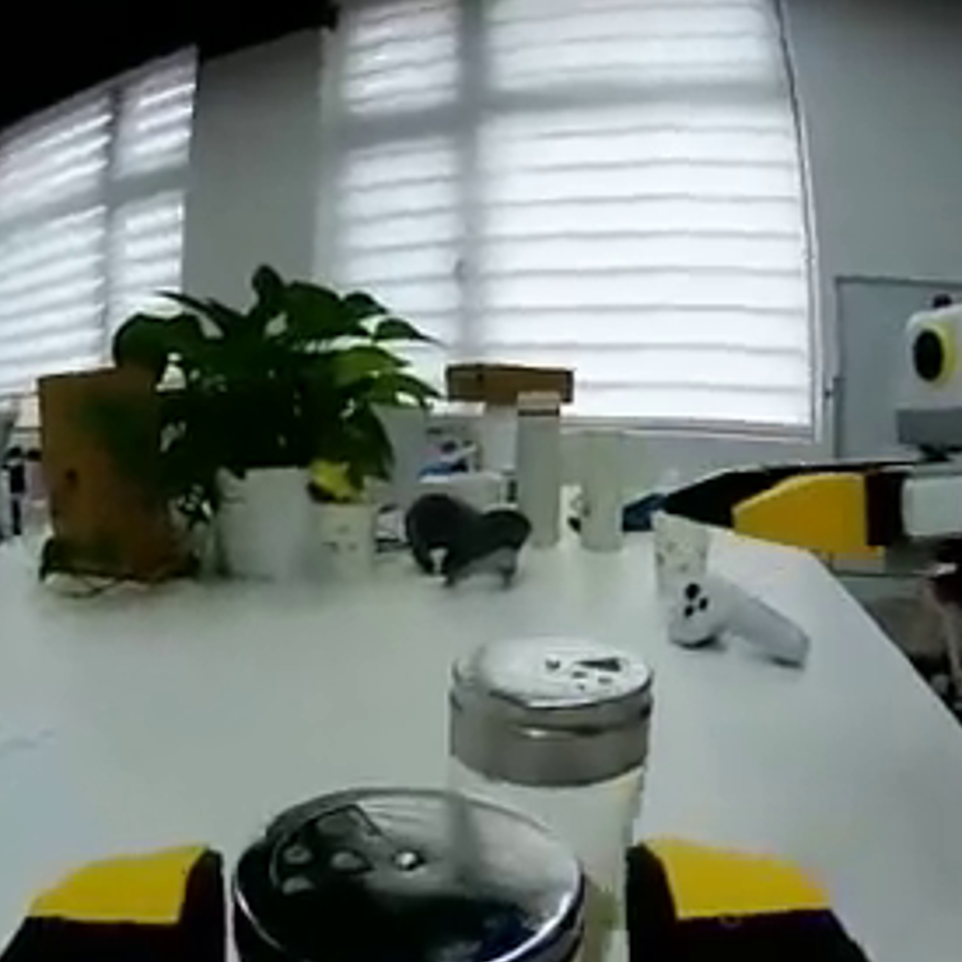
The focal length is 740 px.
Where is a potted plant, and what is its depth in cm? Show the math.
Location: (281, 383)
Edge pixels: (170, 499), (345, 295)
Size in the image = sqrt((345 - 170)^2 + (499 - 295)^2) = 269 px
Real size ≈ 30.4 cm
Distance = focal length * real size / size in the image = 740 * 30.4 / 269 = 83.6 cm
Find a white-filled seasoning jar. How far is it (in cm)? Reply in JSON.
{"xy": [404, 921], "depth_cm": 9.0}
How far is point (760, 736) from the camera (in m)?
0.40
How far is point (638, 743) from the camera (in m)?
0.18
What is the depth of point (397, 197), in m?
2.43
